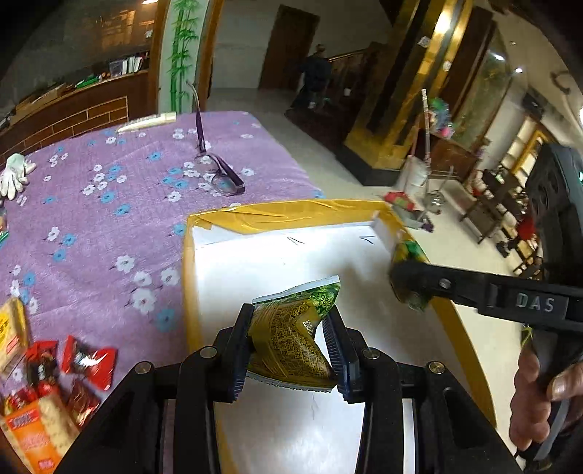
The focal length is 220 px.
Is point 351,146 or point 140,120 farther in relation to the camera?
point 351,146

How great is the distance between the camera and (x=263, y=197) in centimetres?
28.8

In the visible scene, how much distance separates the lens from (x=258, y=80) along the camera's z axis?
3523 mm

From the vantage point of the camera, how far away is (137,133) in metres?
0.334

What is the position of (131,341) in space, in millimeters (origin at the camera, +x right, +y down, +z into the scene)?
(-133, 76, 144)

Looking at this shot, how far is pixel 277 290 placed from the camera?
0.668 ft

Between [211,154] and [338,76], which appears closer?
[211,154]

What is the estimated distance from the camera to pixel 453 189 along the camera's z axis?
2852mm

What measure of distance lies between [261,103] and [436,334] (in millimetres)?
3714

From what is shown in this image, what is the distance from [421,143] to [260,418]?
2.327 meters

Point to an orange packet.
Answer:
(33, 434)

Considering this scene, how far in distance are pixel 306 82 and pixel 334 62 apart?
19.94 inches

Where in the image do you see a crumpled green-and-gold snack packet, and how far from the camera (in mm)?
(292, 339), 89 mm

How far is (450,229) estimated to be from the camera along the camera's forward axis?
196.8 cm

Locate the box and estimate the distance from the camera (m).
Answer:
(233, 263), 0.213 m

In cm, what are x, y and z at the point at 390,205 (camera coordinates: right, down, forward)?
(90.8, -40.6, 180.5)

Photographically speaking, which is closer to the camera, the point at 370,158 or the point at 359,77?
the point at 370,158

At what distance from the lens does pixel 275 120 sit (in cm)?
252.6

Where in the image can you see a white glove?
[15,175]

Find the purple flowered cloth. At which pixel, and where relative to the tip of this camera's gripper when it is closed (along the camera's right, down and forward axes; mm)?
[109, 175], offset (-281, -155, 125)

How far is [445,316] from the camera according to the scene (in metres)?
0.186

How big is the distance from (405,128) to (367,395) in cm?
210.6
